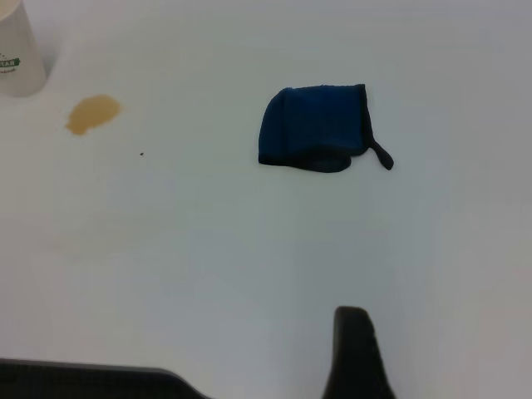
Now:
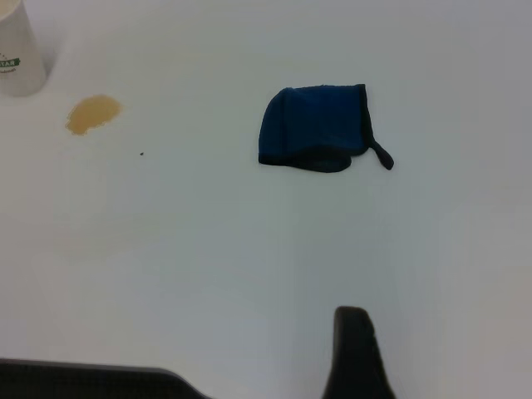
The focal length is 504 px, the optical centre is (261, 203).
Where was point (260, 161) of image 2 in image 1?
[260, 161]
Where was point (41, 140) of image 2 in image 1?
[41, 141]
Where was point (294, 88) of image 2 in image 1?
[294, 88]
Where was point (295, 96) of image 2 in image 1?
[295, 96]
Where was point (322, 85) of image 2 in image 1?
[321, 85]
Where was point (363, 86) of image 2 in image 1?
[363, 86]
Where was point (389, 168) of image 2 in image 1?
[389, 168]
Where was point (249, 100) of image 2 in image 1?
[249, 101]
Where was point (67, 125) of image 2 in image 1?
[67, 126]
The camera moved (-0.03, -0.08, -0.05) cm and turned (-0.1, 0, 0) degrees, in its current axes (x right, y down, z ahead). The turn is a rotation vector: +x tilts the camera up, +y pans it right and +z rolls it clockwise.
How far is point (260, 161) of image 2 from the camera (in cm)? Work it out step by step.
In image 1: (260, 161)
Lens distortion: small
With the camera's turn undone = (260, 161) rotated by (0.1, 0, 0) degrees = (260, 160)
Shift in y = 160 − 161 = -1 px, too small to triangulate
Estimated depth ≈ 59.3 cm
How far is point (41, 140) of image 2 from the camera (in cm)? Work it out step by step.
In image 1: (41, 141)
Lens distortion: small
With the camera's turn undone = (41, 141) rotated by (0.1, 0, 0) degrees = (41, 140)
Shift in x = 41 − 41 = 0 px, too small to triangulate
Estimated depth ≈ 61.3 cm
